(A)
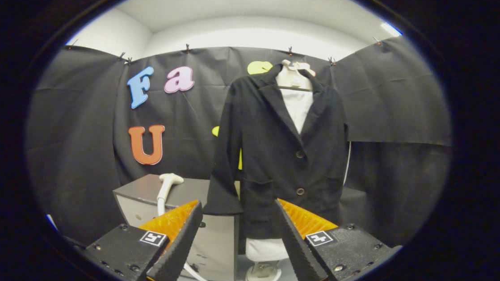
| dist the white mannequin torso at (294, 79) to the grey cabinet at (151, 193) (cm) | 72 |
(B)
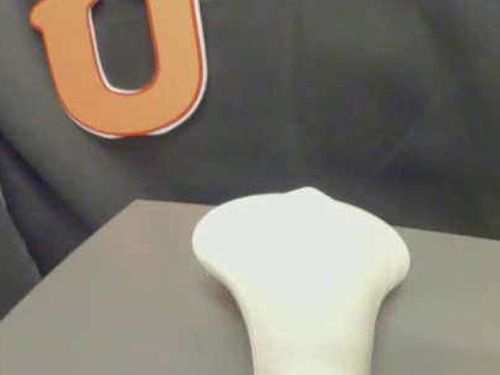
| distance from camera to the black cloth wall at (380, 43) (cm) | 34 |
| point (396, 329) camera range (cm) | 16 |
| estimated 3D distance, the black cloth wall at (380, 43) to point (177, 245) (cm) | 27 |
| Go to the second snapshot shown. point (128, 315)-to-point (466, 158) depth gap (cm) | 17 |
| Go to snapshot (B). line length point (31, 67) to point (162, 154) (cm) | 26 |
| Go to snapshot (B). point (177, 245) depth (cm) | 25 |
